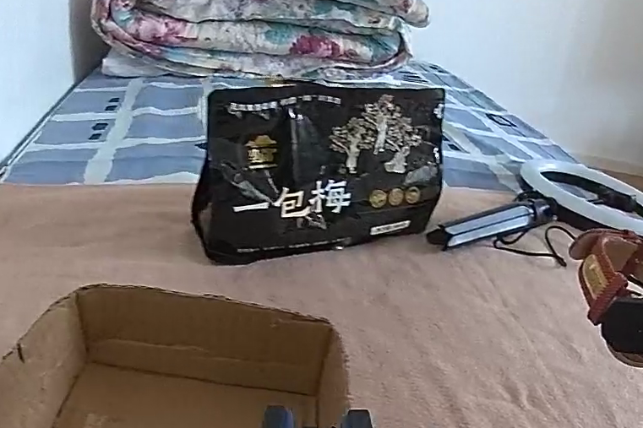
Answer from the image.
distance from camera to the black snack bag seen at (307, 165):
44.1 cm
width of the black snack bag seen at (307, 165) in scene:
15.0 cm
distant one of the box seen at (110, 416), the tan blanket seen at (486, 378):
The tan blanket
